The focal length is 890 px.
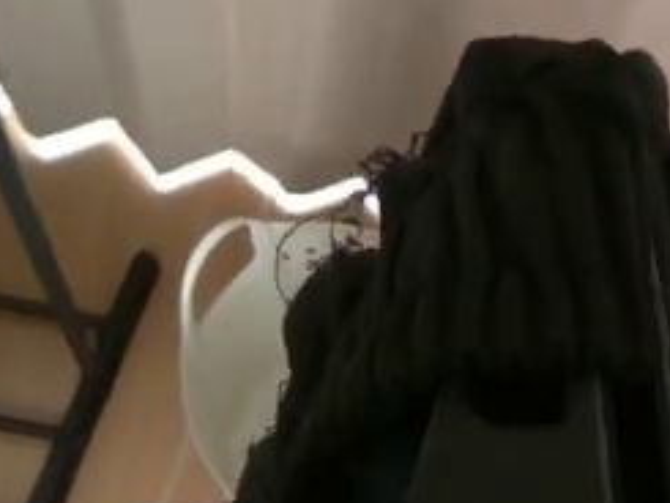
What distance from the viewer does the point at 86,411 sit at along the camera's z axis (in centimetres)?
129.5

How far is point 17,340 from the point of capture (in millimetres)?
1360

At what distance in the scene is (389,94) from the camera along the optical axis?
1.256 meters

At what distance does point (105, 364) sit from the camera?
1.329 metres

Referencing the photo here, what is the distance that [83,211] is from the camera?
146.8 cm

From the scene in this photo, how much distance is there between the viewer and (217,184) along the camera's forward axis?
1513mm

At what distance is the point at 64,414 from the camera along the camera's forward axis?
1.308 metres

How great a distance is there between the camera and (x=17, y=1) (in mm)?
1254

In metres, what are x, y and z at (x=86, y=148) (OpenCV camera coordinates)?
(-0.381, -0.166, 1.522)

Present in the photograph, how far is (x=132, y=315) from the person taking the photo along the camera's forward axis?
4.504ft
